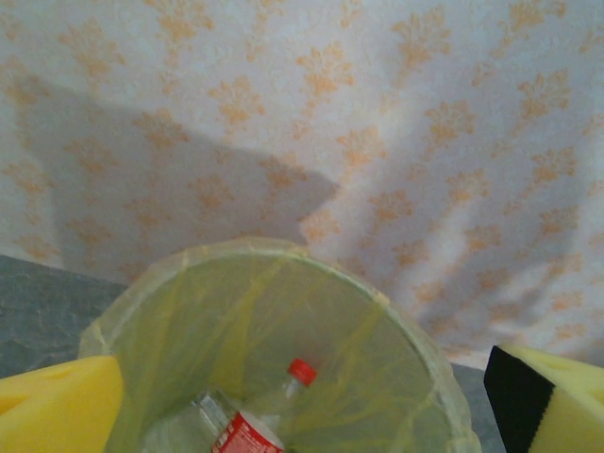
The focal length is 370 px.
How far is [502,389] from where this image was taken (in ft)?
0.28

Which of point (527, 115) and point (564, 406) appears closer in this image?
point (564, 406)

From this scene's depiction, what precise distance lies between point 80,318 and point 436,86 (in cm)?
53.5

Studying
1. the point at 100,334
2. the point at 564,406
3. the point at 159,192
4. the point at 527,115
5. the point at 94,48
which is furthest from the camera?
the point at 159,192

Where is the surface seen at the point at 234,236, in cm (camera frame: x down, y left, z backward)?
(1.2, 8.6, -50.6)

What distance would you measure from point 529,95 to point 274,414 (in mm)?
419

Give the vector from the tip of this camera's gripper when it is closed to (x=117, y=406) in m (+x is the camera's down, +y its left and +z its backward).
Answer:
(0.012, 0.048, -0.002)

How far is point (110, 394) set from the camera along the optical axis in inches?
3.61

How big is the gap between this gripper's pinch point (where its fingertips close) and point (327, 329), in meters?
0.30

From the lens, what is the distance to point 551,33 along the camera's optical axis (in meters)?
0.33

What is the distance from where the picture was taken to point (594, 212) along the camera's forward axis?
466 millimetres

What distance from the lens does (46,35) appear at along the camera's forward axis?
343 mm

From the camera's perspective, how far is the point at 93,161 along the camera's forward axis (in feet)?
1.42

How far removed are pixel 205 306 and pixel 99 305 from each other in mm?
277

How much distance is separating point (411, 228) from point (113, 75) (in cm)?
38.8

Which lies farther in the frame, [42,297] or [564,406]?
[42,297]

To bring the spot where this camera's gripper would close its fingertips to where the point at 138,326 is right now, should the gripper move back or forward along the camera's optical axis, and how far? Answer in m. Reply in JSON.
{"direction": "forward", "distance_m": 0.163}

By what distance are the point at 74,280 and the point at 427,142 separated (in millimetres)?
526

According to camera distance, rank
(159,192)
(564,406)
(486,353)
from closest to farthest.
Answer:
1. (564,406)
2. (159,192)
3. (486,353)

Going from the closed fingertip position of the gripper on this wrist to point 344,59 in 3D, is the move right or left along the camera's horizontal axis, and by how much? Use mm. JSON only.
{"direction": "right", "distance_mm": 44}

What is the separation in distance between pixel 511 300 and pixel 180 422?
1.684 feet

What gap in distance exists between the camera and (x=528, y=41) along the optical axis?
1.110 feet

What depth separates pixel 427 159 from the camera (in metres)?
0.42

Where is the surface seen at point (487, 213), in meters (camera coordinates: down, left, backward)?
(-0.017, -0.242, -0.471)

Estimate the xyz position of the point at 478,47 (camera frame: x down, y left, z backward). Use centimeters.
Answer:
(-16.7, -16.8, -34.2)

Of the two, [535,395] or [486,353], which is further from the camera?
[486,353]

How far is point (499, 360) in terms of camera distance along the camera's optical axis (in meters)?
0.09
